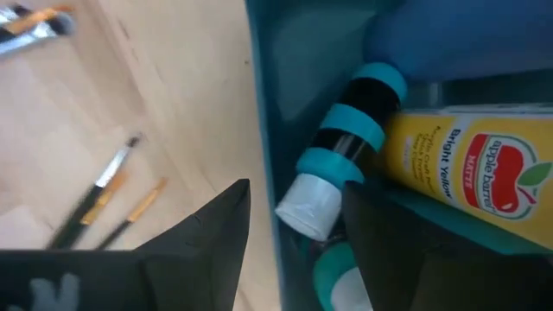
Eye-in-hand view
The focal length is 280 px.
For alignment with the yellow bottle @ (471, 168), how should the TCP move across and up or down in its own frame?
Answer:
Shift 6 cm to the right and 2 cm up.
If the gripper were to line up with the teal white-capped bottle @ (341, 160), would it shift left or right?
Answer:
For the teal white-capped bottle @ (341, 160), it's right.
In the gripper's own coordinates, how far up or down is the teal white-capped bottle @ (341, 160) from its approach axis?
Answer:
Target offset 1 cm up.
